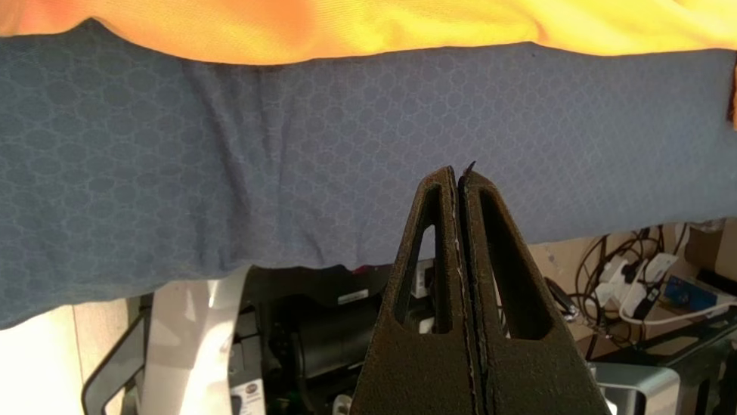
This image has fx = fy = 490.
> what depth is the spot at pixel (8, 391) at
Estimated at 68.0 centimetres.
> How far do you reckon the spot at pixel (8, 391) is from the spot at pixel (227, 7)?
Estimated: 74.7 centimetres.
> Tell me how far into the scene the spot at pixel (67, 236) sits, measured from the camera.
16.5 centimetres.
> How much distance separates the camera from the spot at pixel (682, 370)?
About 44.3 centimetres from the camera.
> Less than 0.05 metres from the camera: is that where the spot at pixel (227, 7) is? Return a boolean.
False
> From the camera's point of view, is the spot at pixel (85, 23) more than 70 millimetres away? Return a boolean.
True
